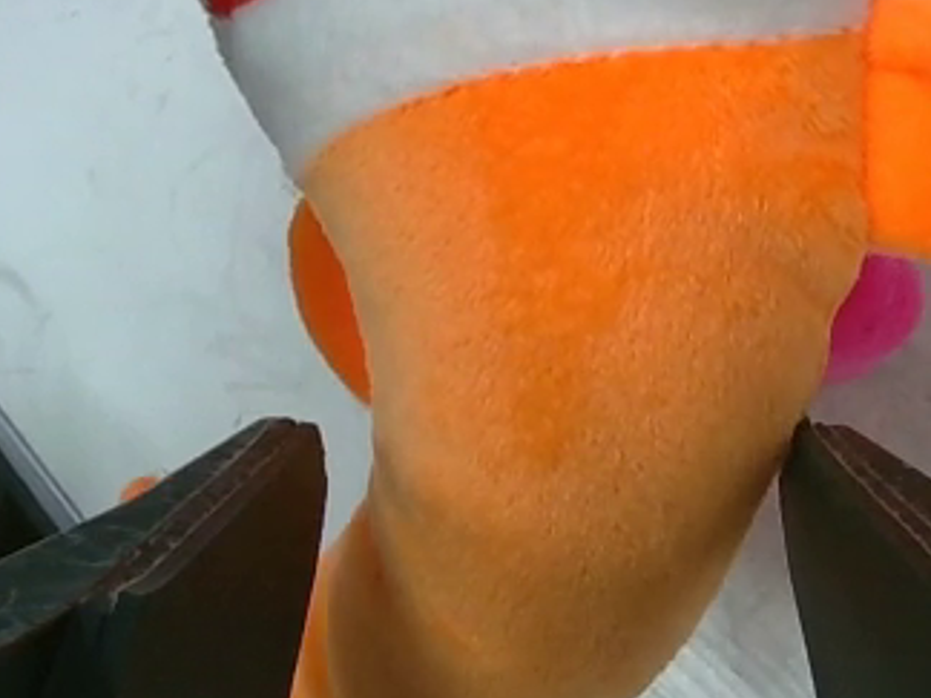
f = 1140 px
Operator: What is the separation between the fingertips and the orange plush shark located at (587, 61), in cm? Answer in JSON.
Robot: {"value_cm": 5.3}
